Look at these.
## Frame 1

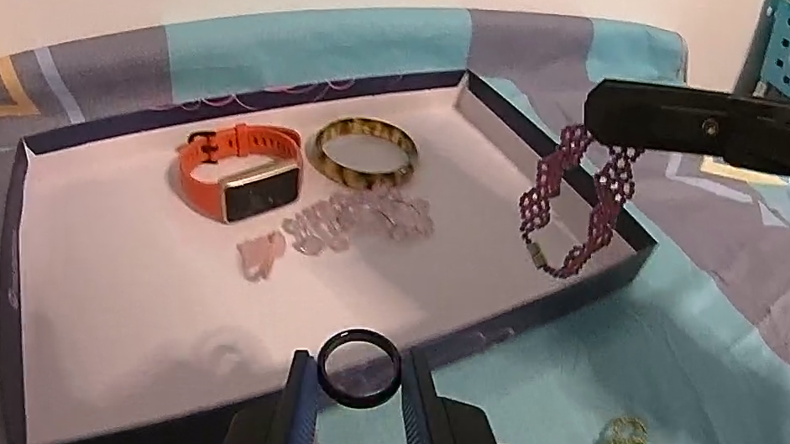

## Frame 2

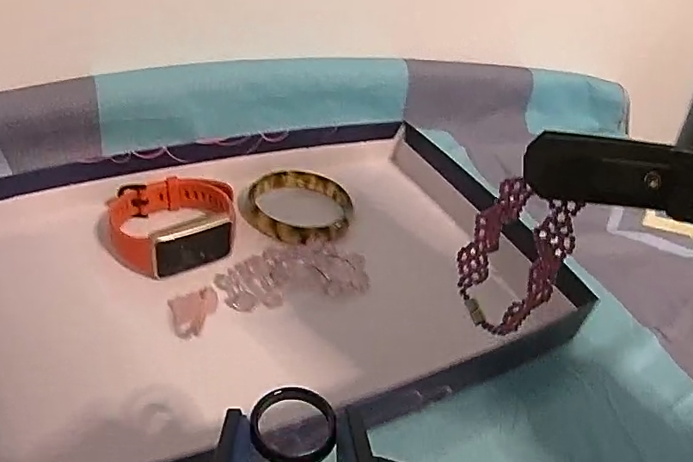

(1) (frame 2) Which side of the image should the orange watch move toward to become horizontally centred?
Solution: right
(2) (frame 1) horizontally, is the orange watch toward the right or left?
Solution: left
